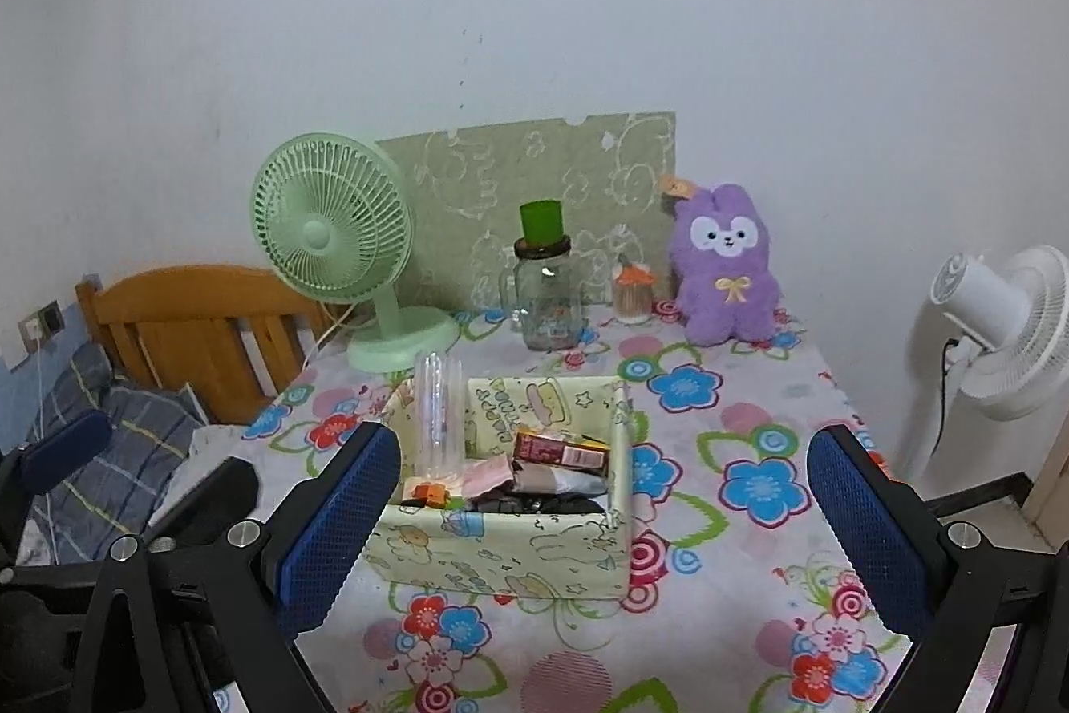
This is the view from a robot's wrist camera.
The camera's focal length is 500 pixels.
Suppose someone mistakenly exchanged the positions of the purple plush toy and the white floor fan. Would the white floor fan end up on the right or left of the purple plush toy from this camera's view? Answer: left
To switch this shot from landscape to portrait, suppose you rotate it a quarter turn to the right, clockwise. Would the purple plush toy then sit above or below the white floor fan? Answer: above
